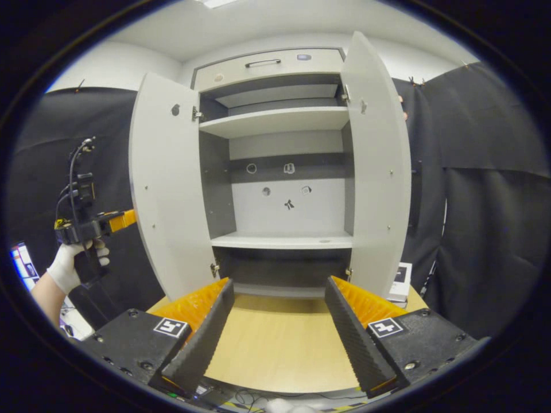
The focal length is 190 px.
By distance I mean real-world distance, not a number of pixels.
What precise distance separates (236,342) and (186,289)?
1.078 feet

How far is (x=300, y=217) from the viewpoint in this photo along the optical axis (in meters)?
0.850

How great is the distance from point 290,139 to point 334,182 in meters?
0.293

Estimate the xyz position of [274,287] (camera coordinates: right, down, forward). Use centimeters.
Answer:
(-0.7, 37.8, 69.5)

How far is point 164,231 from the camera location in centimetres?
40.3

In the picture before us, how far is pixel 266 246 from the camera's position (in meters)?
0.592

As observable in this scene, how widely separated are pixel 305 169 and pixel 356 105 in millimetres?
443

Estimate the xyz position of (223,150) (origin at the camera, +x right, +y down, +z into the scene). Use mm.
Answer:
(-229, -281, 757)

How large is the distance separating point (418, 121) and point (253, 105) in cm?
99.4

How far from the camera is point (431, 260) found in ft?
2.919

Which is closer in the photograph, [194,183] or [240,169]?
[194,183]

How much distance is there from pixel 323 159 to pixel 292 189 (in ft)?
0.677

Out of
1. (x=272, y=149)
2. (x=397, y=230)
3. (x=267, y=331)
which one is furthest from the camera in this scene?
(x=272, y=149)

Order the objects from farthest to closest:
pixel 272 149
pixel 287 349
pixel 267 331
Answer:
1. pixel 272 149
2. pixel 267 331
3. pixel 287 349

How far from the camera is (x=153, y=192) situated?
365 millimetres

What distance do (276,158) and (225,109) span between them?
14.34 inches

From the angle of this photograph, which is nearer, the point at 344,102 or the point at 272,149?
the point at 344,102

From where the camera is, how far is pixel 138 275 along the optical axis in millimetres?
893

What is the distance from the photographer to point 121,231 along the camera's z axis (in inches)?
33.49

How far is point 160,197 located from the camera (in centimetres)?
39.0

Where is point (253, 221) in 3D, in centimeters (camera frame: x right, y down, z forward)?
(-10.5, 8.4, 89.2)

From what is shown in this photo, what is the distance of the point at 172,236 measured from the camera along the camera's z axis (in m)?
0.434

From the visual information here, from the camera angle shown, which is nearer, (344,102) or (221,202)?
(344,102)
